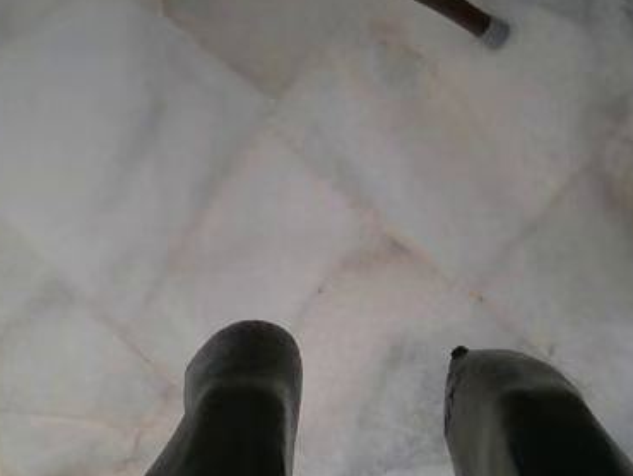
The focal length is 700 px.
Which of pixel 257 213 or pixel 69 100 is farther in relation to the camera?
pixel 69 100

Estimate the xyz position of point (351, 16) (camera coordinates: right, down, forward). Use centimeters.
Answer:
(3.5, -22.2, 71.8)

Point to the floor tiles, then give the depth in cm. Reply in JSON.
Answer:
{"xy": [100, 172], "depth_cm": 75.3}

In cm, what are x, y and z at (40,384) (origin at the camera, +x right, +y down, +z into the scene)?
(-29.1, 15.4, 71.8)

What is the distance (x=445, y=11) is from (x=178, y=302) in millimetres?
374

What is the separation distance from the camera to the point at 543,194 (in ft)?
2.142

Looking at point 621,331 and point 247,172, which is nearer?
point 621,331

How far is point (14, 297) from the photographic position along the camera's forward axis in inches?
29.34

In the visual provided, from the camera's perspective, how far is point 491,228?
0.655 meters

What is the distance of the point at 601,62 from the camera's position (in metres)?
0.664

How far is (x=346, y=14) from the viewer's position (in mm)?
719

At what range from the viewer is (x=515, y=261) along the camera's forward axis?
0.647 meters

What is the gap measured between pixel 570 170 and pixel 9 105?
61.5 cm

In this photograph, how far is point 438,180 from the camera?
67.1 cm

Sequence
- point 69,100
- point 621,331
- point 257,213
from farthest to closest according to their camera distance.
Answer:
1. point 69,100
2. point 257,213
3. point 621,331

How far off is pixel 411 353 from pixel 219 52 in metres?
0.372

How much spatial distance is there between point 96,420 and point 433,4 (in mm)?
514

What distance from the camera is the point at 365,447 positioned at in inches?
25.19
